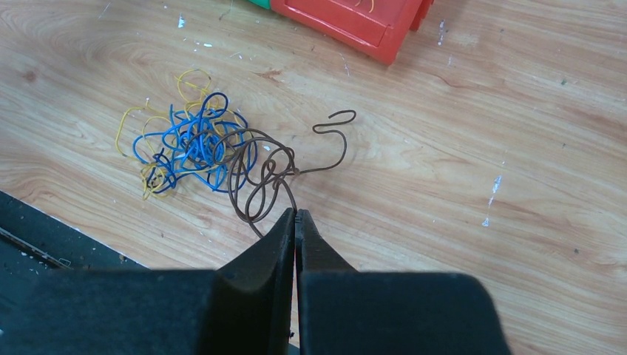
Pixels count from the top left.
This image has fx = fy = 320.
Give the depth of the point at (61, 182) relative to the camera.
Options: 8cm | 30cm | 15cm
30cm
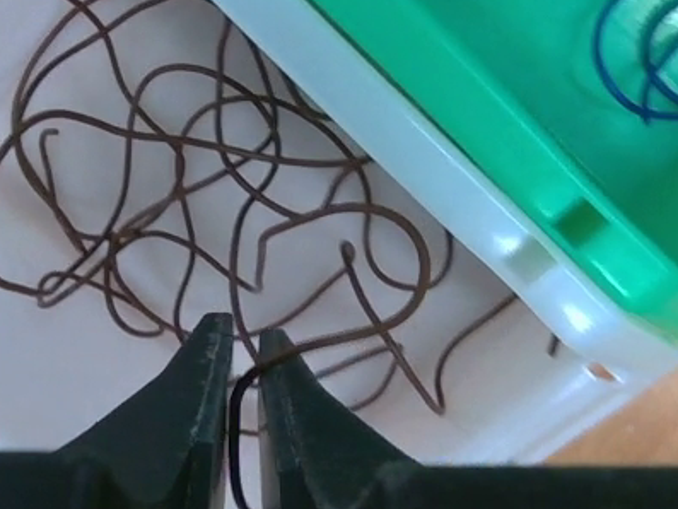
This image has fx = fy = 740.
Give the depth of the point at (641, 489) relative to the camera.
Options: 13cm | 2cm | 4cm | 7cm
4cm
